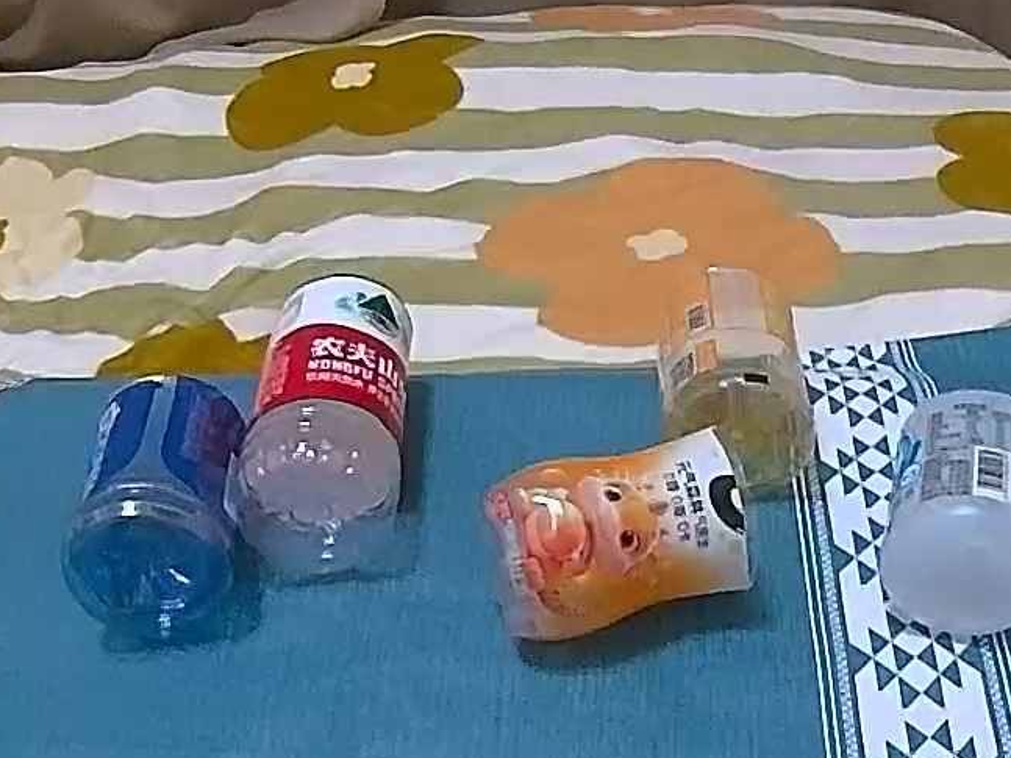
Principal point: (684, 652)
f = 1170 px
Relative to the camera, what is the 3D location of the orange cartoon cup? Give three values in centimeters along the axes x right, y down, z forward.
(-2.6, -0.1, 37.3)

